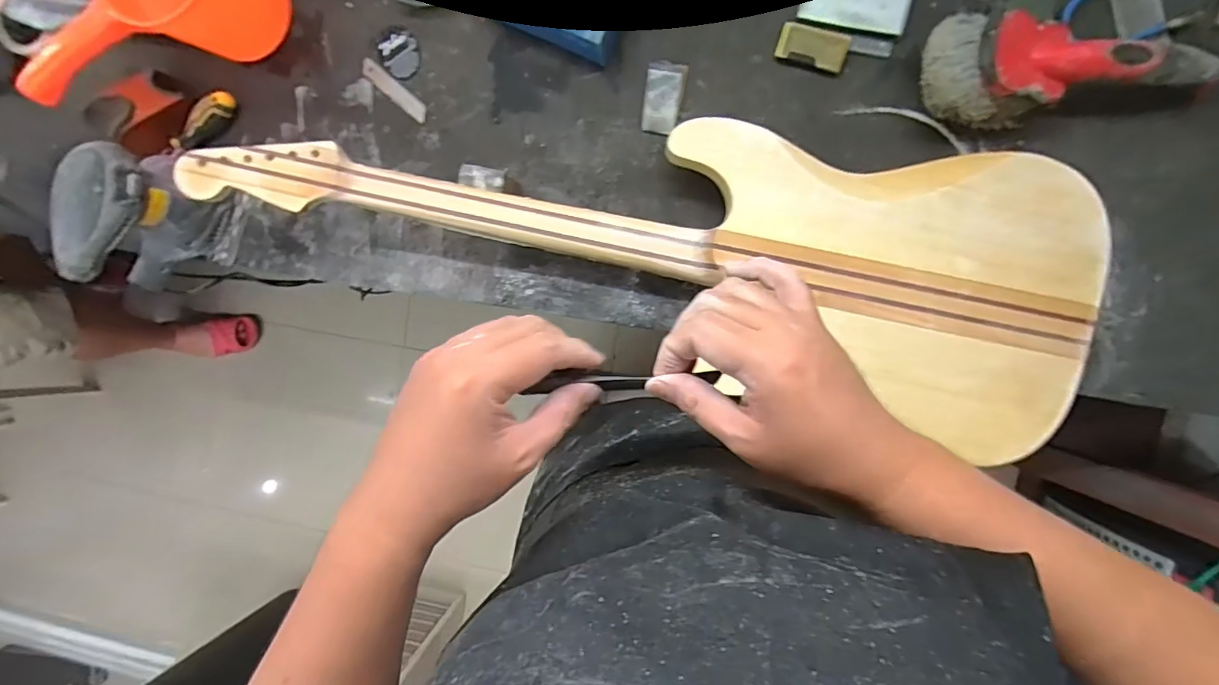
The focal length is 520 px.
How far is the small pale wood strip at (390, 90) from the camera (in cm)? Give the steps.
Edge pixels: (362, 62), (426, 117)
Real span ≈ 10.4 cm
Span in the image = √((426 − 362)² + (117 − 62)²) = 84 px
Depth = focal length × real span / span in the image = 520 × 10.4 / 84 = 64.4 cm
